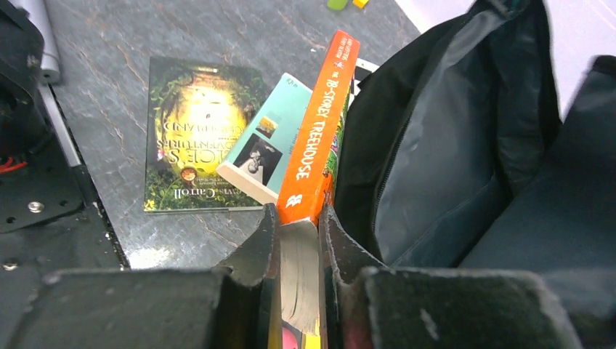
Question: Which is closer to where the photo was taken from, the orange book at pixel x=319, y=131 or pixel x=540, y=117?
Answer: The orange book at pixel x=319, y=131.

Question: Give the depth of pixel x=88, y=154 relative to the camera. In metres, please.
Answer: Roughly 0.342 metres from the viewpoint.

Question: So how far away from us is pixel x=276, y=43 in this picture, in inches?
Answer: The depth is 20.8 inches.

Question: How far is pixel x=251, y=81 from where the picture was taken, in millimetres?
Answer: 451 millimetres from the camera.

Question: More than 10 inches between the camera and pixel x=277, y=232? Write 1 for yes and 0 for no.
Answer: 0

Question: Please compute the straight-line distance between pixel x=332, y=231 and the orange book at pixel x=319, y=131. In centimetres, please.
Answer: Roughly 6.7 centimetres in a straight line.

